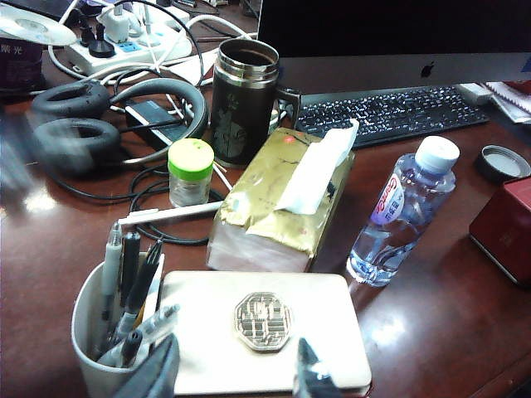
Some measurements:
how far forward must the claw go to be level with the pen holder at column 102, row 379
0.082 metres
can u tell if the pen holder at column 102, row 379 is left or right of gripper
Left
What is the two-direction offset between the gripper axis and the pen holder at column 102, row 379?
Left 0.100 metres, then down 0.145 metres
